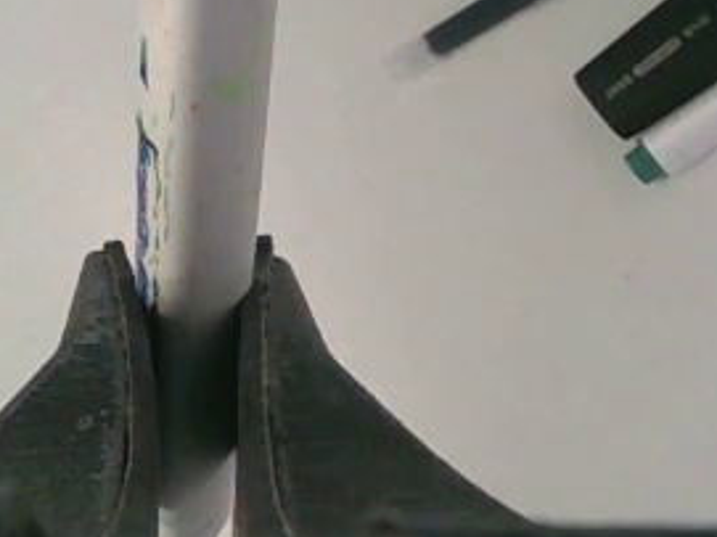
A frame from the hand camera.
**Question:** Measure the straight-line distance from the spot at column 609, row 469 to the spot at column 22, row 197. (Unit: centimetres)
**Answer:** 22.2 cm.

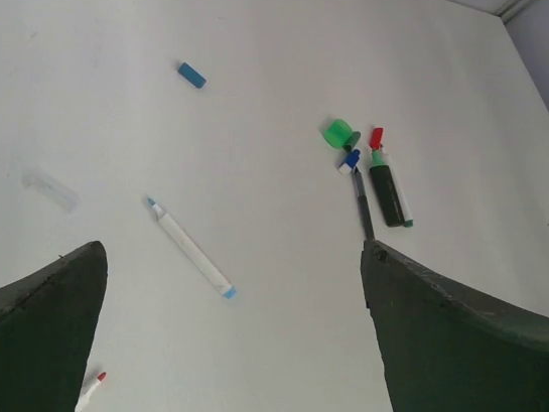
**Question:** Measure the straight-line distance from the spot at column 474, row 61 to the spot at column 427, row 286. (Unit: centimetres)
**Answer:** 78.6 cm.

